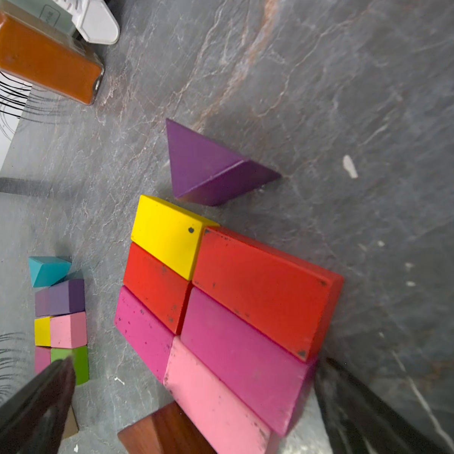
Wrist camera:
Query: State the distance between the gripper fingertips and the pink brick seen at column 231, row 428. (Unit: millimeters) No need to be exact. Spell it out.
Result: thirty-six millimetres
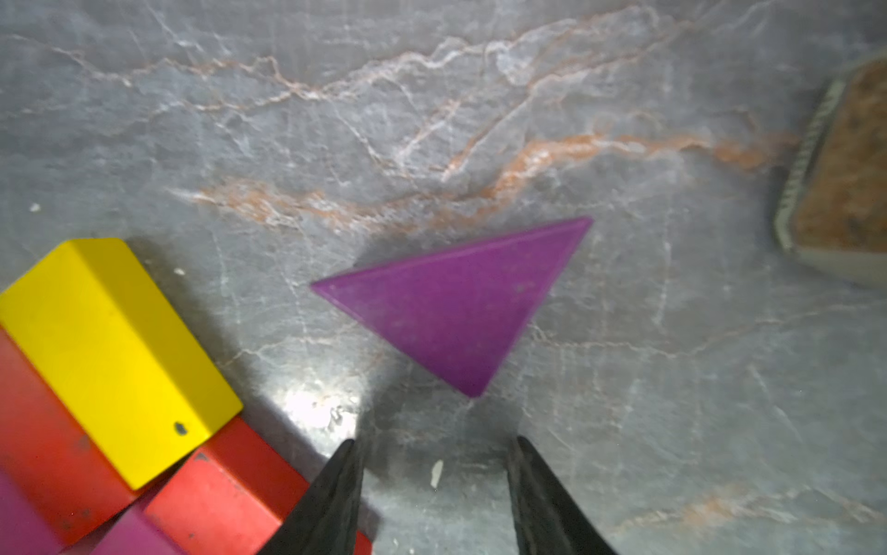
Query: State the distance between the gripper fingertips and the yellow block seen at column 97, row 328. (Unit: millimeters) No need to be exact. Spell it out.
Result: ninety-nine millimetres
